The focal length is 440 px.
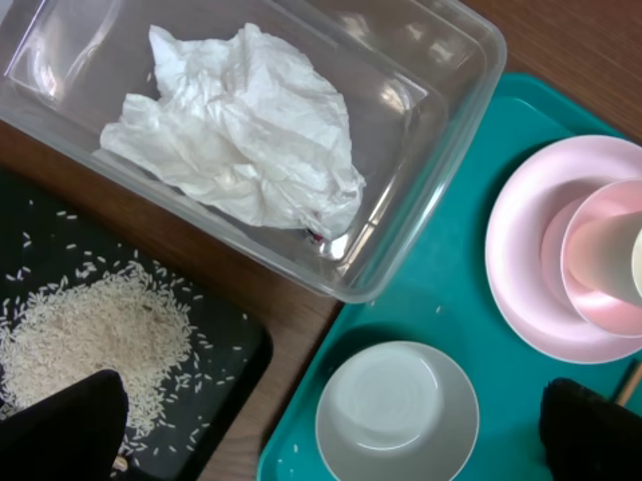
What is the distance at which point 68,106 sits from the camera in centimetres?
33.3

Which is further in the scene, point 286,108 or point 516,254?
point 516,254

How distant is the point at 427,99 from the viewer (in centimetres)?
34.7

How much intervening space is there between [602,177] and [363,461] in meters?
0.311

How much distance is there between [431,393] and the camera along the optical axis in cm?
35.8

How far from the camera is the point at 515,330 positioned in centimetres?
34.6

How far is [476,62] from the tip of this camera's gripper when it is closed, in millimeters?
242

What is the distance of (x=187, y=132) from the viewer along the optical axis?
305 millimetres

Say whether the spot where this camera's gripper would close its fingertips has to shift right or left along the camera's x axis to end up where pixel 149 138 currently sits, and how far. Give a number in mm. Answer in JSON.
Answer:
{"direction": "left", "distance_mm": 120}

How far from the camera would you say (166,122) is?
1.009 feet

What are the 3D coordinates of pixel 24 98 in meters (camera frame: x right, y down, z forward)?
(-0.219, -0.105, 0.326)

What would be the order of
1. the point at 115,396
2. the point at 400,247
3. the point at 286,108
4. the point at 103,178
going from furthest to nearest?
the point at 103,178 → the point at 286,108 → the point at 400,247 → the point at 115,396

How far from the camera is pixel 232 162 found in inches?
11.61

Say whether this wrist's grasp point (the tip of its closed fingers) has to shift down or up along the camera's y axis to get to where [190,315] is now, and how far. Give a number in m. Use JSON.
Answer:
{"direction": "down", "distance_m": 0.025}

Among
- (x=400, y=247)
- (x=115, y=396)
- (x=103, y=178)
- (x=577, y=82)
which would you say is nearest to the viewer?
(x=115, y=396)

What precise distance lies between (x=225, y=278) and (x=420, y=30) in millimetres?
230

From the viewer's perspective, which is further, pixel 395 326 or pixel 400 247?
pixel 395 326

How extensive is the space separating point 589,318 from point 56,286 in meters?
0.407

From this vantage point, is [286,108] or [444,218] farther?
[444,218]

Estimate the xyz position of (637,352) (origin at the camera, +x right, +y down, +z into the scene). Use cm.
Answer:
(28.2, 9.9, 37.3)

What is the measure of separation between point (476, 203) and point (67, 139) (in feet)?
1.059

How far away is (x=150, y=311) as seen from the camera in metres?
0.341

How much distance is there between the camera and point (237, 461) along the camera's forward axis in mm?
352

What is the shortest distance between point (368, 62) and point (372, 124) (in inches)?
1.97

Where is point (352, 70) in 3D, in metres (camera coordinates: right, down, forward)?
(0.025, -0.136, 0.346)

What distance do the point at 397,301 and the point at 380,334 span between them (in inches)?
1.22

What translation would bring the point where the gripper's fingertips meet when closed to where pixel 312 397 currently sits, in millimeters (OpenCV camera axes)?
(-9, 94, 258)
